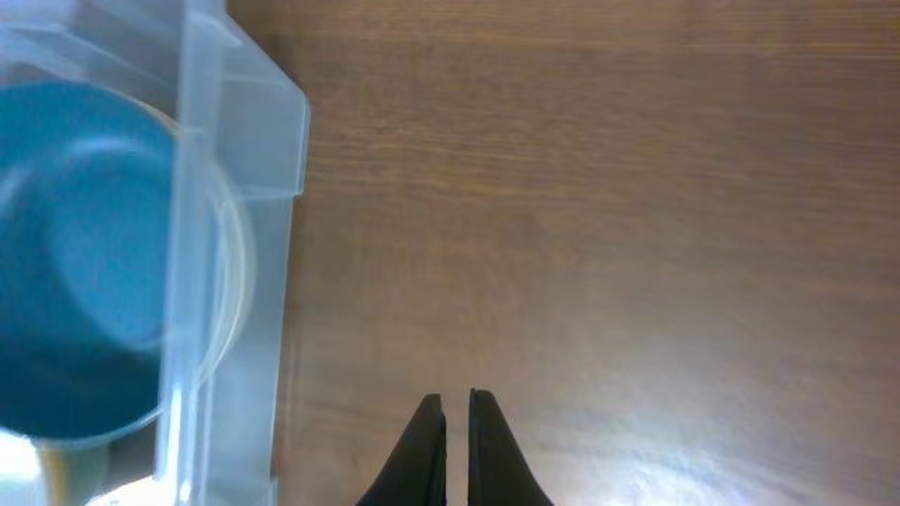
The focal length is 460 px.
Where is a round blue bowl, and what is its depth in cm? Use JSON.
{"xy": [86, 146], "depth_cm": 28.5}
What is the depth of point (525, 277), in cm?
29.9
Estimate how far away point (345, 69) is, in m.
0.30
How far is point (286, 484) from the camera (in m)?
0.33
